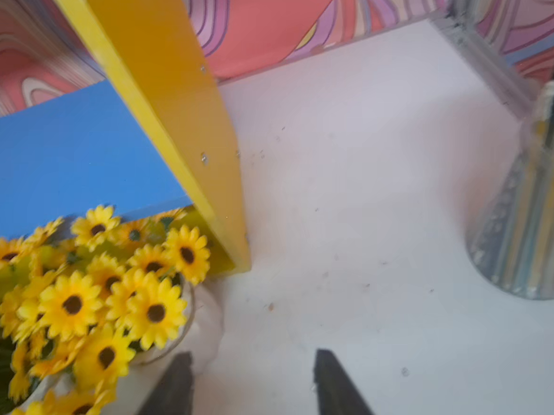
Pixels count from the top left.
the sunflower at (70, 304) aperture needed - 3.8 cm.
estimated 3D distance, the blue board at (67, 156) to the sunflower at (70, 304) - 16.3 cm.
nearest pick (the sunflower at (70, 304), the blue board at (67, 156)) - The sunflower.
